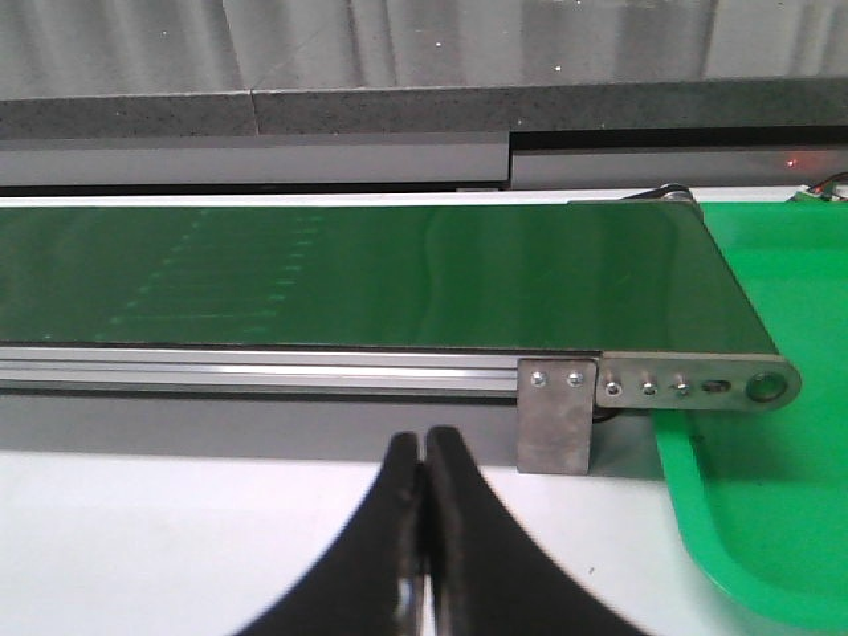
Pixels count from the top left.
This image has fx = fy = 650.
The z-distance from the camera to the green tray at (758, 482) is 12 inches.
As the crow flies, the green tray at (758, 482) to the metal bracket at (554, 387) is 4 inches.
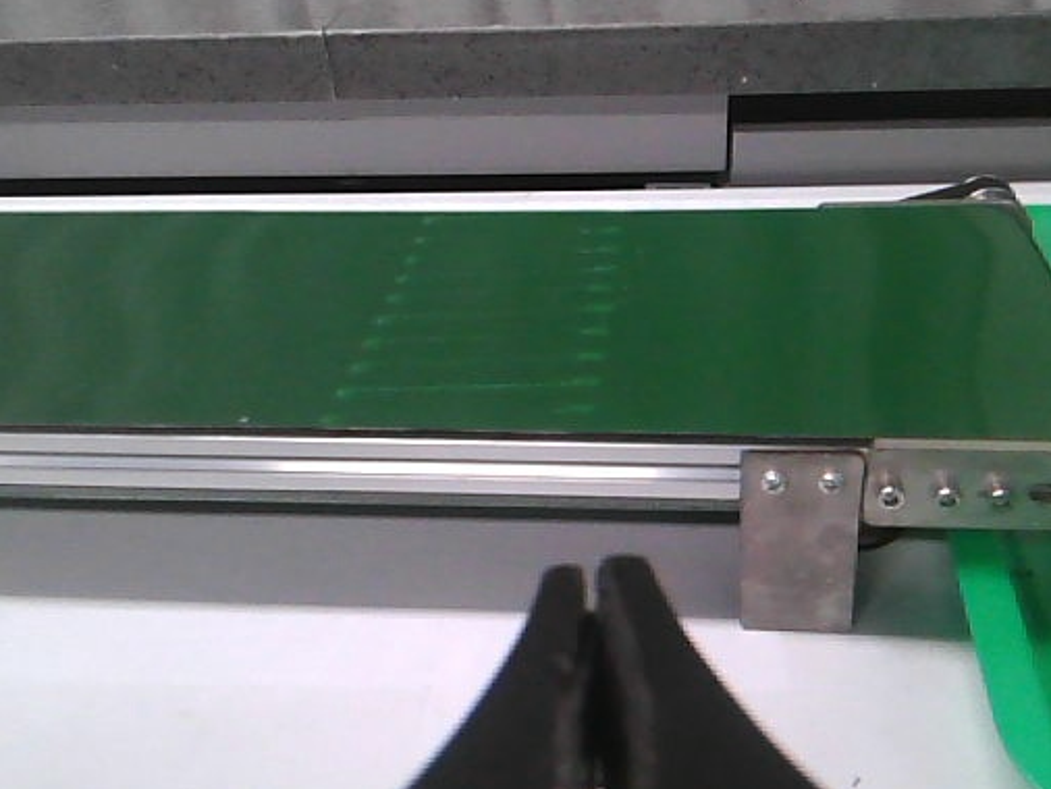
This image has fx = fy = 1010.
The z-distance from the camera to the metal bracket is 11 inches.
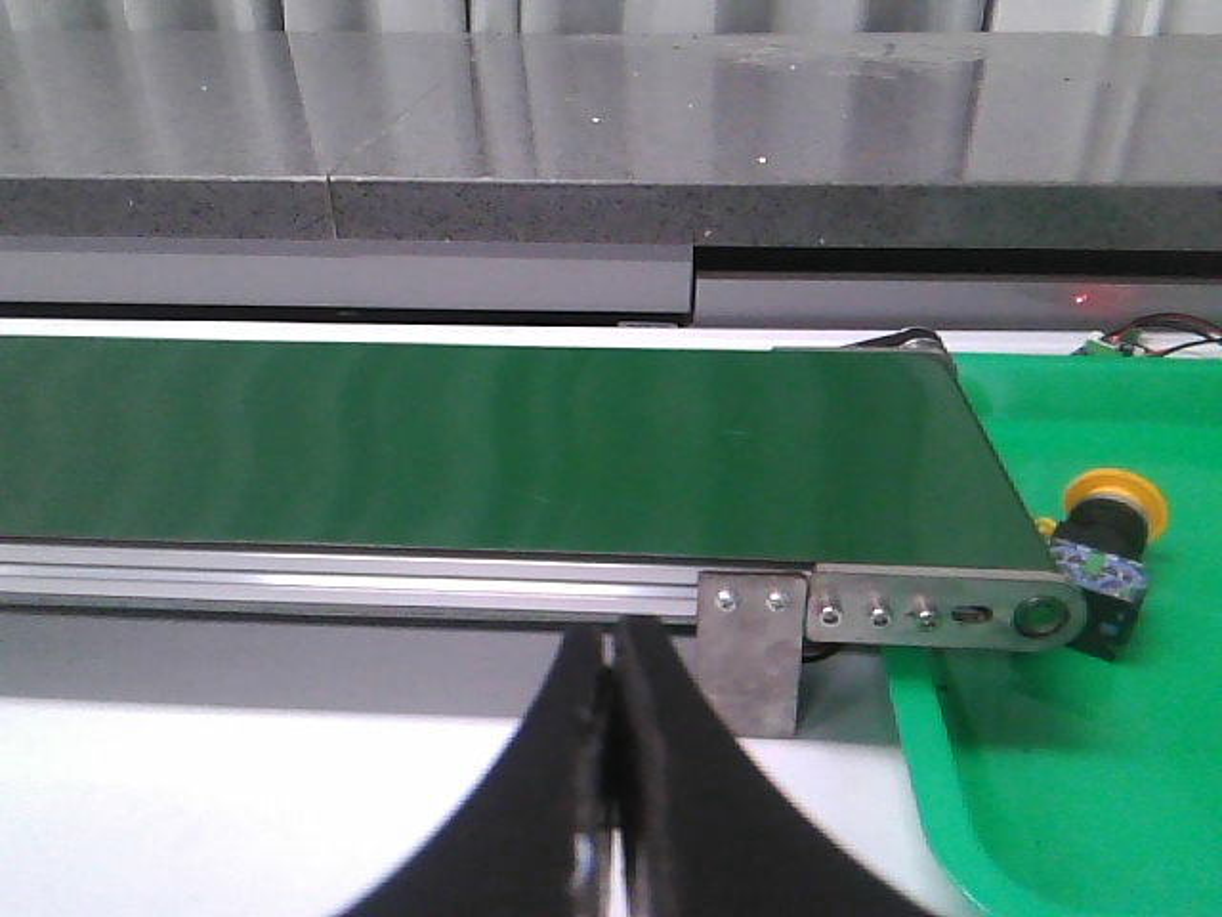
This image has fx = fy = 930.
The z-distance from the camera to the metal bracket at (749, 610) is 12 inches.
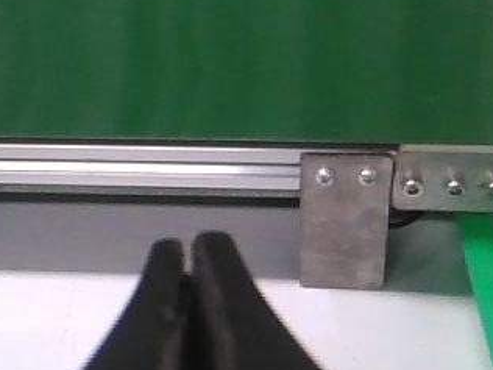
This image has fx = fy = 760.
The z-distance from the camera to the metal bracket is 11 inches.
